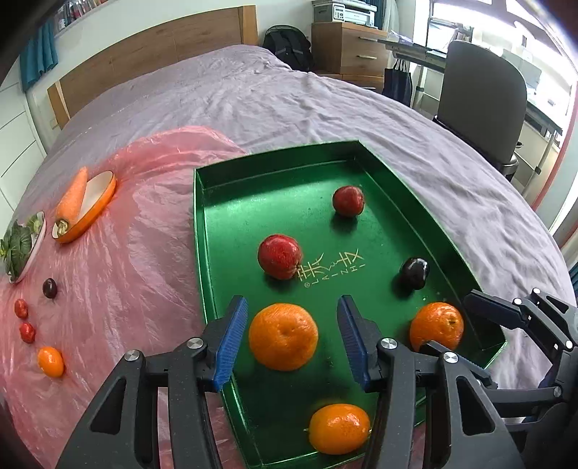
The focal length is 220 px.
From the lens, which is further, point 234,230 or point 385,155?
point 385,155

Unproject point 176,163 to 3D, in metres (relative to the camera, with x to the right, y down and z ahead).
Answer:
(-0.171, -0.121, 0.286)

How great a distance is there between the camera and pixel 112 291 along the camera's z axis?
0.165 meters

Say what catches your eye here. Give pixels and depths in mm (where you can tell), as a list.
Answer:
- carrot (73, 198)
- smaller oval orange (339, 428): 91 mm
- small dark plum (50, 288)
- pink plastic sheet (137, 231): 200 mm
- orange oval dish (98, 207)
- shallow green metal tray (385, 186): 245 mm

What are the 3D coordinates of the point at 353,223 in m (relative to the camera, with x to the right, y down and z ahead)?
(0.065, -0.021, 0.222)

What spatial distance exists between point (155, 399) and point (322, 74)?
65.64 inches

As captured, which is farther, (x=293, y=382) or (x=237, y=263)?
(x=237, y=263)

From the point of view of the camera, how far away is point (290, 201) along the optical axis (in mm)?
241

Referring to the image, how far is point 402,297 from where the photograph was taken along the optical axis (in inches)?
6.72

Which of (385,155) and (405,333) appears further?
(385,155)

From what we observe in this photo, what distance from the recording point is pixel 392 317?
161 millimetres

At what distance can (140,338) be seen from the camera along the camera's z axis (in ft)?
0.463

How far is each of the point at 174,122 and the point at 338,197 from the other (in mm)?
476

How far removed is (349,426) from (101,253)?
0.979 feet

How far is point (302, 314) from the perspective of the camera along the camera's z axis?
0.443ft

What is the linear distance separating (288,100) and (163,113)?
378 mm

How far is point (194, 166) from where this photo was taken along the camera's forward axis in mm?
277

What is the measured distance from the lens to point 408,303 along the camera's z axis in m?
0.167
